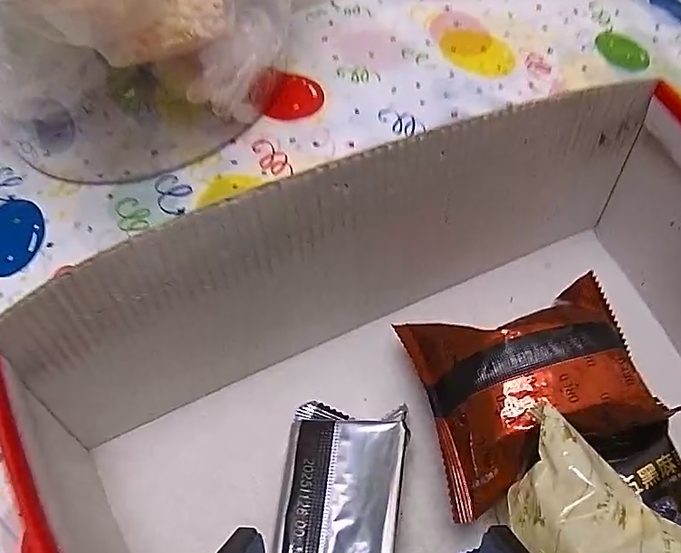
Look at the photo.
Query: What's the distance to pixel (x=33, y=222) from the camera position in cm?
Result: ~35.2 cm
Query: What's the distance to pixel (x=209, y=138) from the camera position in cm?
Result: ~36.6 cm
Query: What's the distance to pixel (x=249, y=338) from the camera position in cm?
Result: ~27.5 cm
